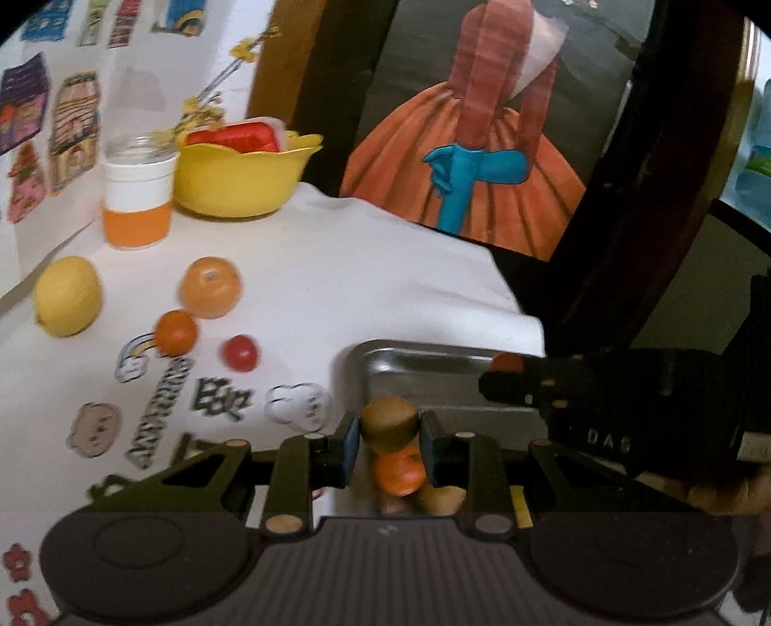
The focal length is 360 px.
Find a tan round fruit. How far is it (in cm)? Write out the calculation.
Position in the image: (389, 422)
Endpoints: (389, 396), (389, 453)
Apparent size = 453 − 396 = 57 px
Real size ≈ 2.6 cm
Distance from the camera = focal length × real size ÷ apparent size = 360 × 2.6 ÷ 57 = 16.4 cm
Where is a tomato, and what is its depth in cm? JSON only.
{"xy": [239, 350], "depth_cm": 21.5}
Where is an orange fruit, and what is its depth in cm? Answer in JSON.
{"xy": [210, 288], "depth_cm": 23.3}
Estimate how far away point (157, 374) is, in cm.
19.7
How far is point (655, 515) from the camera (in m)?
0.05
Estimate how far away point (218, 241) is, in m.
0.35
